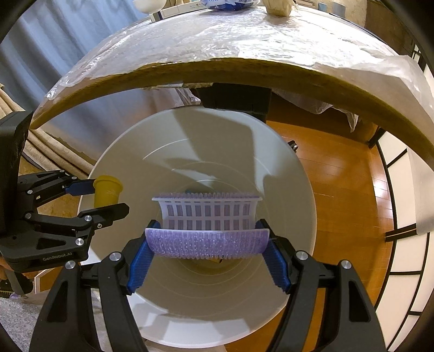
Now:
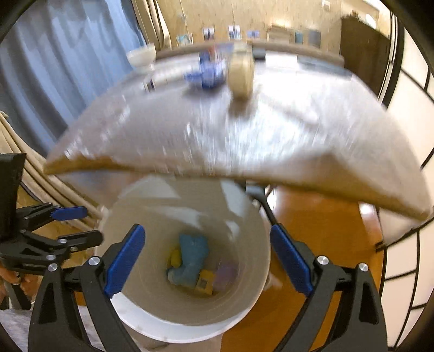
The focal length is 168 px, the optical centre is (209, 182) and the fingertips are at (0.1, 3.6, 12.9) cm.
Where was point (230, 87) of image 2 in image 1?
[264, 3]
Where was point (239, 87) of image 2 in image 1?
[277, 1]
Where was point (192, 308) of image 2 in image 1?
[197, 289]
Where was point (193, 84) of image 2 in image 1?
[214, 6]
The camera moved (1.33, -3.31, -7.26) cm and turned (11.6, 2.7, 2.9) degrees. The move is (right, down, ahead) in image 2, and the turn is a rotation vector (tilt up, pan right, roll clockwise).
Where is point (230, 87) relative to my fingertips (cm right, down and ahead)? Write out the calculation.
Match in image 1: (264, 3)
Lens distortion: too large to triangulate
Depth ≈ 18.0 cm
Right of the camera ≈ 2.5 cm
Down from the camera ≈ -11.5 cm
From the fingertips = (right, down, depth) - fingertips = (2.5, -11.5, 18.0) - (0.1, 3.6, 12.9) = (2.4, -15.1, 5.1) cm
Between the fingers? no
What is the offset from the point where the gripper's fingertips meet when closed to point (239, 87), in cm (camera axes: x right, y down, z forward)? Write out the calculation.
Match in image 1: (277, 1)
Lens distortion: too large to triangulate
Depth ≈ 17.4 cm
Right of the camera ≈ 3.5 cm
Down from the camera ≈ -11.2 cm
From the fingertips = (right, down, depth) - fingertips = (3.5, -11.2, 17.4) - (0.1, 3.6, 12.9) = (3.4, -14.8, 4.5) cm
Between the fingers? no
